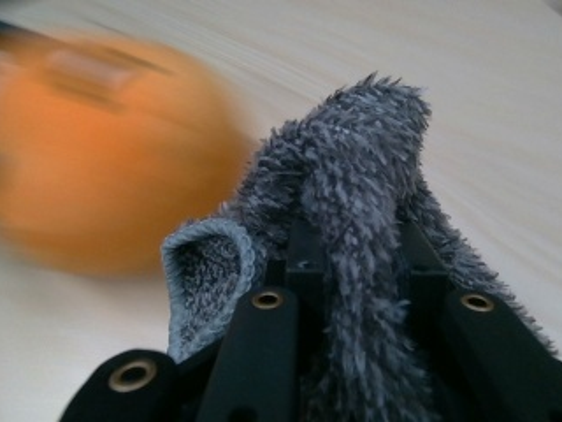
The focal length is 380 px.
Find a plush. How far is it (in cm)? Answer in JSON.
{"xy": [115, 145], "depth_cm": 16.1}
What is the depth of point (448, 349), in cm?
6.4
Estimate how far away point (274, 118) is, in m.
0.296
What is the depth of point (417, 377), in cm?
6.9
